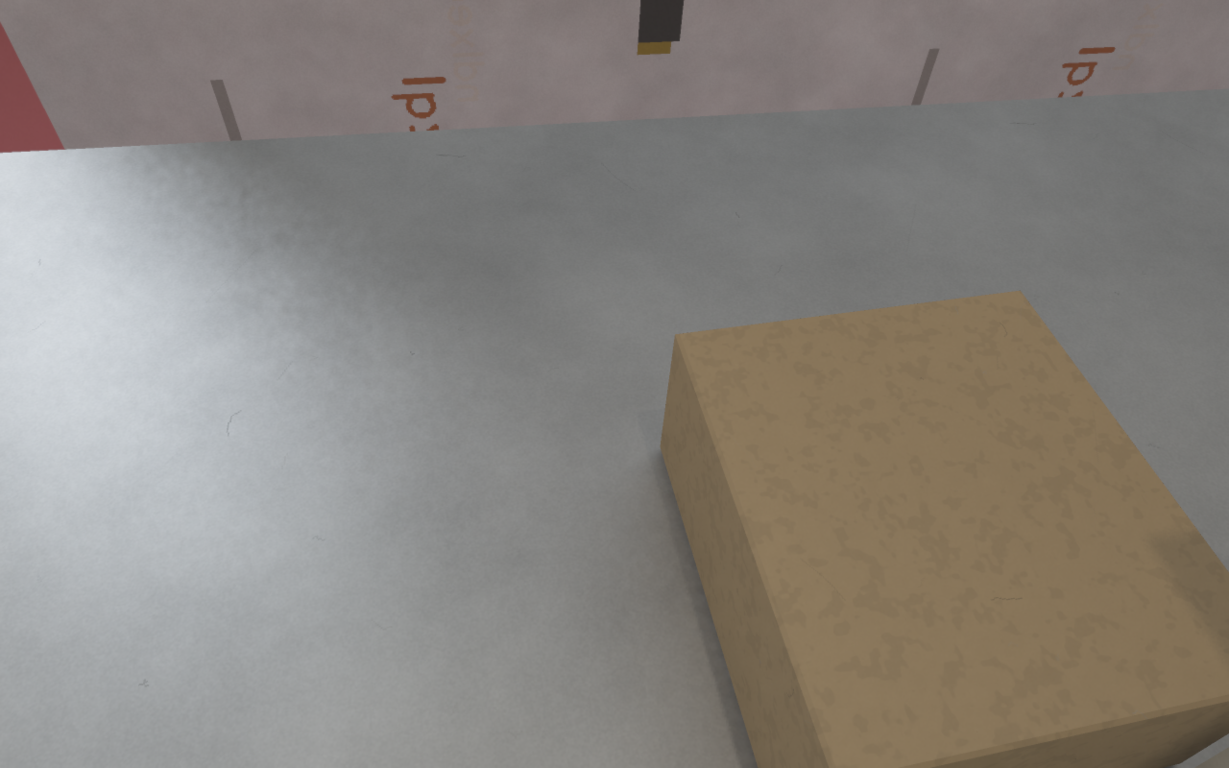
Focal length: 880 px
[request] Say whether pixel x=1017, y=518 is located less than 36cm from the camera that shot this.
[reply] Yes.
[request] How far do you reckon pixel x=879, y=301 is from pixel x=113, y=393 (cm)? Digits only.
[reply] 21.7
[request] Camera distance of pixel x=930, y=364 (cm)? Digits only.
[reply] 19.0
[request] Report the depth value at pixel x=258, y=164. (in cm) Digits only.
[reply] 29.8
